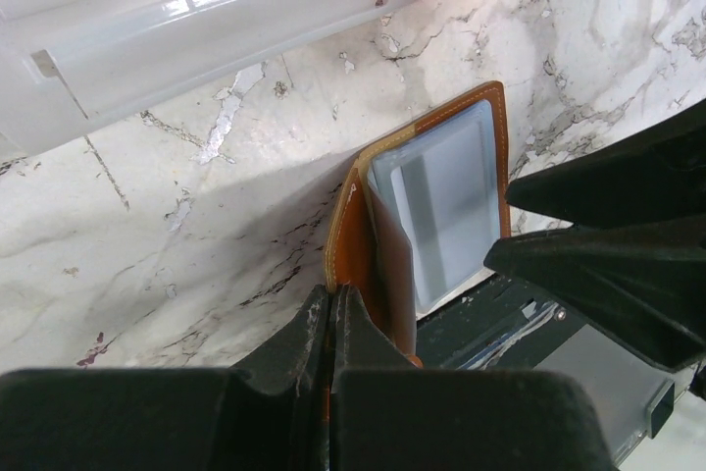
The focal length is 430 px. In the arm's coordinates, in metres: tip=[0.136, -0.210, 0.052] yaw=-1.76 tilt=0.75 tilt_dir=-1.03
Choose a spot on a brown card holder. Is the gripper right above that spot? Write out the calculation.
Brown card holder: at (382, 280)
Spot straight below the gripper: (282, 252)
Offset right in the picture ≈ 0.035 m
Offset up in the picture ≈ -0.014 m
Picture right, in the arm's axes = (cos(yaw), sin(yaw)) = (cos(-1.76), sin(-1.76)) = (-0.188, -0.982)
Picture up, in the arm's axes = (-sin(yaw), cos(yaw)) = (0.982, -0.188)
Move = offset right × picture right + offset up × picture up = 0.035 × (-0.188, -0.982) + (-0.014) × (0.982, -0.188) = (-0.020, -0.032) m
Goal = tip + move = (0.136, -0.210) + (-0.020, -0.032) = (0.116, -0.242) m
Distance to move = √((-0.020)² + (-0.032)²) = 0.038 m
Lined up (within 0.02 m)? 0.038 ≥ 0.02, so no
